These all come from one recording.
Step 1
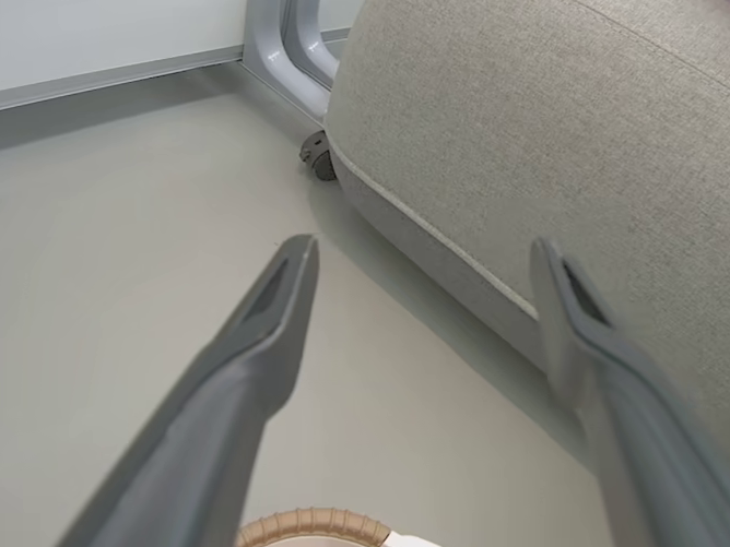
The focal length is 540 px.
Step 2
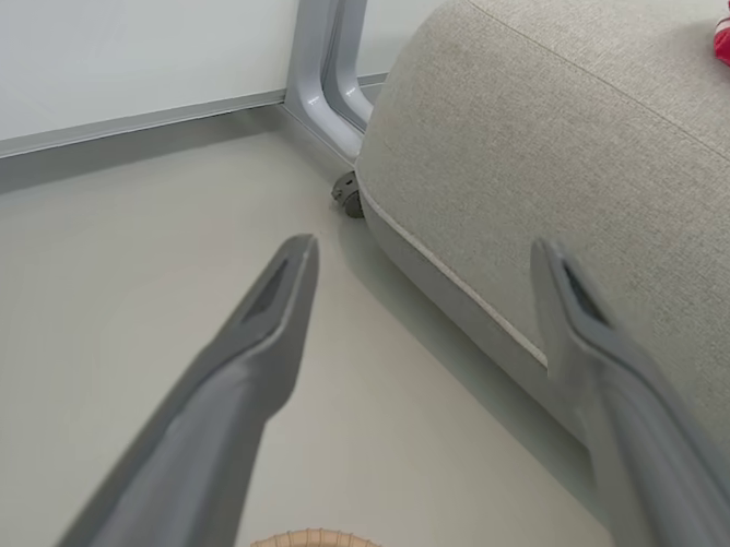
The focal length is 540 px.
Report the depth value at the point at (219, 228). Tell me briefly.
Maybe 646mm.
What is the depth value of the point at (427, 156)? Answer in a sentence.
It's 479mm away.
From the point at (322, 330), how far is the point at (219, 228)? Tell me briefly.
Close to 185mm.
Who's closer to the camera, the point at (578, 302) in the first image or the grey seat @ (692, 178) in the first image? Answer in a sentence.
The point at (578, 302) in the first image is closest.
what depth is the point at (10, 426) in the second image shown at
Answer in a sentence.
Its depth is about 436mm.
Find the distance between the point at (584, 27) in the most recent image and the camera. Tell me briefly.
Maybe 410mm.
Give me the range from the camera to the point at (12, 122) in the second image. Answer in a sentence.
It's about 551mm away.
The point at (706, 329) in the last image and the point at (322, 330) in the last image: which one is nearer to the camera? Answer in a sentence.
The point at (706, 329) in the last image is closer.
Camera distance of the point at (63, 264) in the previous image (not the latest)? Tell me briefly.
503mm or so.
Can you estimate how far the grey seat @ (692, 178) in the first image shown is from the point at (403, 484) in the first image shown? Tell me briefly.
Best guess: 317mm.
